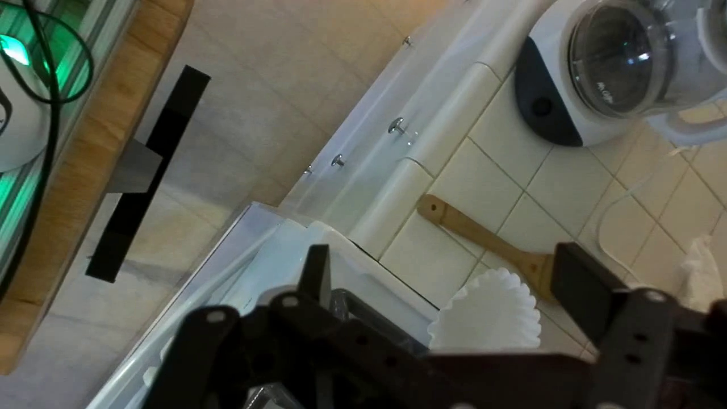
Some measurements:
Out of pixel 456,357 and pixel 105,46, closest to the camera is pixel 456,357.
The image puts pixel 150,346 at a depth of 53.5cm.
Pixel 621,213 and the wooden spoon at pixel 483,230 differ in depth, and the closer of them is the wooden spoon at pixel 483,230.
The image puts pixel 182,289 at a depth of 118.0cm.
